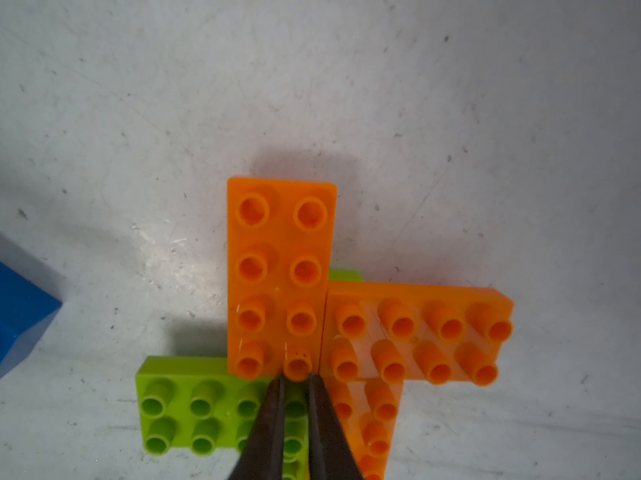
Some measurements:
Q1. Which would the camera see as farther away: the surface at (178, 432) or the surface at (495, 390)?
A1. the surface at (495, 390)

Q2. Find the distance between the surface at (403, 15) and the camera. Round it.
A2. 9 cm

Q3. Depth to the surface at (567, 87), please. Round it.
A3. 10 cm

Q4. Say the depth of the surface at (259, 342). Round it.
A4. 9 cm

